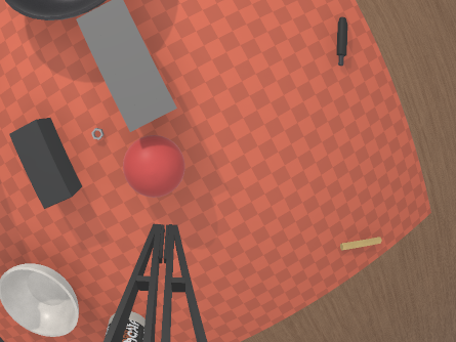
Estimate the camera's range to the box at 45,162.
About 0.234 m

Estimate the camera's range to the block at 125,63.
About 0.217 m

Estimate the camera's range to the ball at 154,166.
About 0.228 m

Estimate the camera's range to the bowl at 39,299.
About 0.273 m

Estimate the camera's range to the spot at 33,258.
About 0.273 m

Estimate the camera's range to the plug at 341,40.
About 0.278 m

